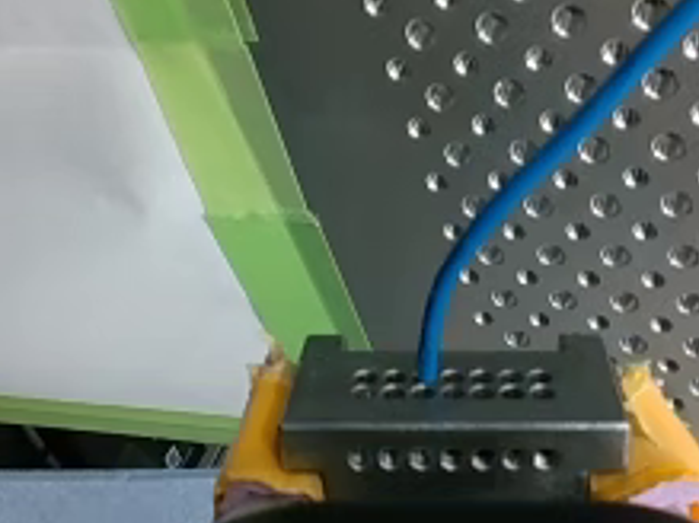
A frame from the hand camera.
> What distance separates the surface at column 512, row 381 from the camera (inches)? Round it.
5 in
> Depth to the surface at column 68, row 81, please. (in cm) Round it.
32 cm
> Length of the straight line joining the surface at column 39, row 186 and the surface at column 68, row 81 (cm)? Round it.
6 cm
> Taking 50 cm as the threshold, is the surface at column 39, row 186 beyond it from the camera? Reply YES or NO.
NO
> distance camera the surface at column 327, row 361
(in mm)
123 mm
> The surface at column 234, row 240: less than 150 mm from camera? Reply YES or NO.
NO
